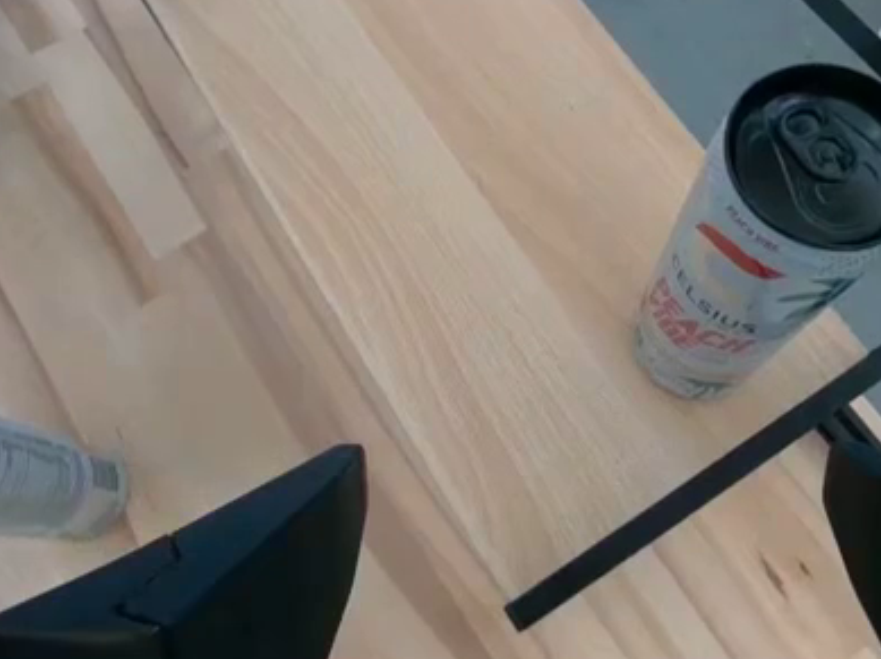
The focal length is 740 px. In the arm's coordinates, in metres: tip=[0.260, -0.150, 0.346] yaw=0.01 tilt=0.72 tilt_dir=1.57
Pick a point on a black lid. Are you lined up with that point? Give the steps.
Black lid: at (830, 155)
Going straight down, the gripper lands at: (557, 563)
Error right in the picture ~ 0.066 m
Error up in the picture ~ 0.092 m
Picture right, in the arm's axes = (cos(yaw), sin(yaw)) = (cos(0.01), sin(0.01)) = (1.000, 0.010)
Picture up, in the arm's axes = (-sin(yaw), cos(yaw)) = (-0.010, 1.000)
Move = error right * picture right + error up * picture up = 0.066 * (1.000, 0.010) + 0.092 * (-0.010, 1.000) = (0.065, 0.093) m
New position = tip + move = (0.260, -0.150) + (0.065, 0.093) = (0.325, -0.057) m
Length of the move = sqrt(0.065**2 + 0.093**2) = 0.113 m
Lined up (within 0.02 m)? 0.113 >= 0.02, so no
